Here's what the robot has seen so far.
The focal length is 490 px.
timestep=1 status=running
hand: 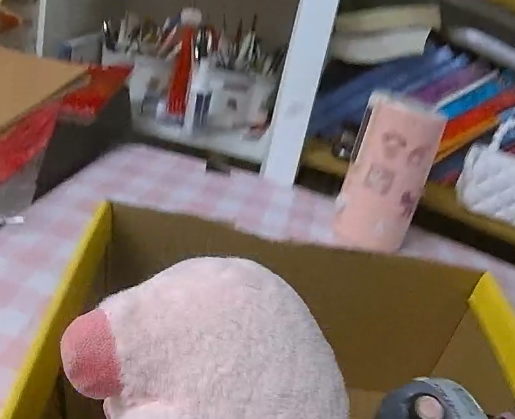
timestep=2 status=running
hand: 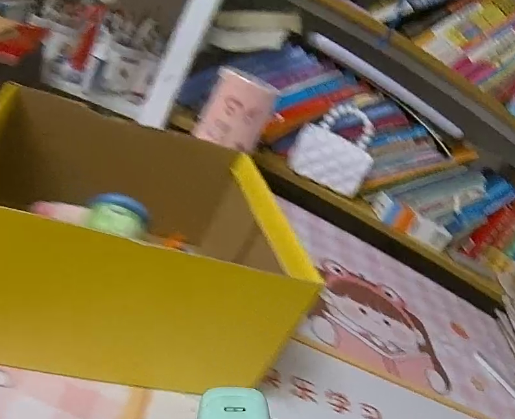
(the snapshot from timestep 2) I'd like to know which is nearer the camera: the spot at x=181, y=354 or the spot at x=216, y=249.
the spot at x=181, y=354

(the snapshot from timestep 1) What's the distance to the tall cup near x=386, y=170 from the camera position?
49.6 cm

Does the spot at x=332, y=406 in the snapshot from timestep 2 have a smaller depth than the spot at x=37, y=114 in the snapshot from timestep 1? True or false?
true

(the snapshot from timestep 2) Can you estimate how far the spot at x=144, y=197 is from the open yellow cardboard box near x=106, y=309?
22.4 cm

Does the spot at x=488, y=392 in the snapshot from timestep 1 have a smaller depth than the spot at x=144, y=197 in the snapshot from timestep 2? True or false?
true

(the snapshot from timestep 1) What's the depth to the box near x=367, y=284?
29.0 cm

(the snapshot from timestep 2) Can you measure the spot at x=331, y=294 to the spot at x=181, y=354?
32.3 cm

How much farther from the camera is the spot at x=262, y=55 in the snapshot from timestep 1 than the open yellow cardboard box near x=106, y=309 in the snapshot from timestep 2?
53.4 cm

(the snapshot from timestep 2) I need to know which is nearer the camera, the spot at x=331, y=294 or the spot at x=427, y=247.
the spot at x=331, y=294

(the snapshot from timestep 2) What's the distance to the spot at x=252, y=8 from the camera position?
81.4 cm

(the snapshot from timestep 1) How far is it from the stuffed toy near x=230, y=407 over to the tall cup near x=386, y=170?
42.1 cm

